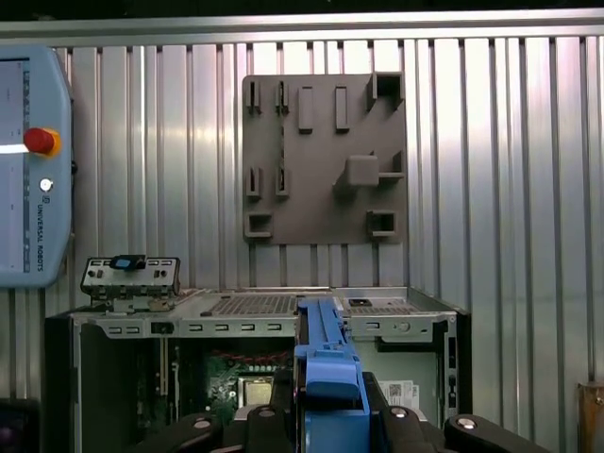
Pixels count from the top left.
> Can you estimate how wide the grey slotted fixture plate at 326,141 actually is in mm?
201 millimetres
> Which one is closer up, the white sticker at 399,392 or the grey slotted fixture plate at 326,141?
the white sticker
